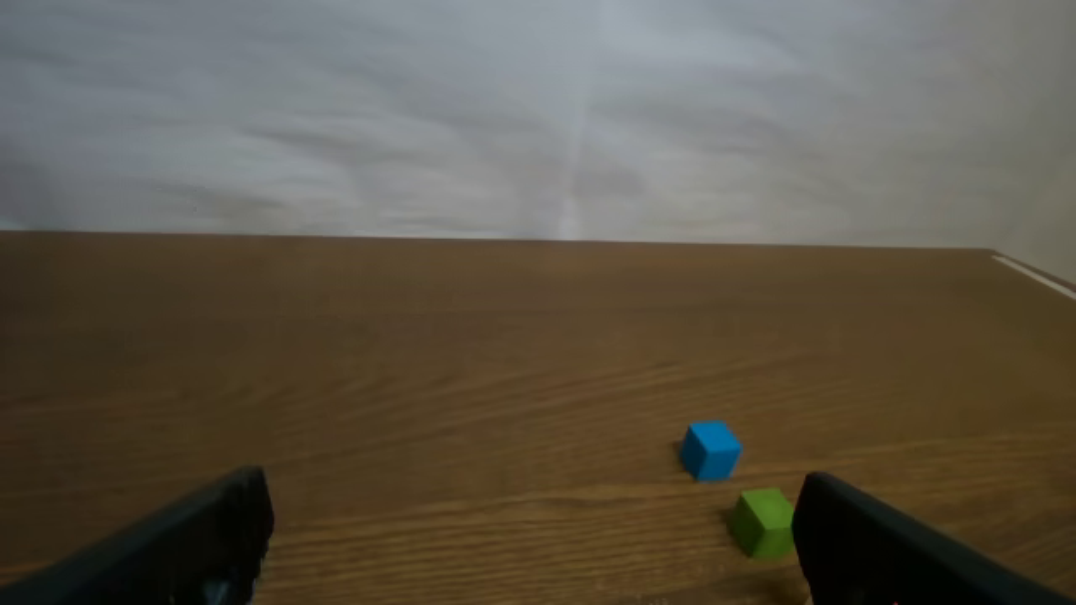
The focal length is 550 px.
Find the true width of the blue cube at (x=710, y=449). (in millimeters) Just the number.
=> 40
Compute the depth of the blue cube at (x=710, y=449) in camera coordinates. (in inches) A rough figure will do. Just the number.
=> 14
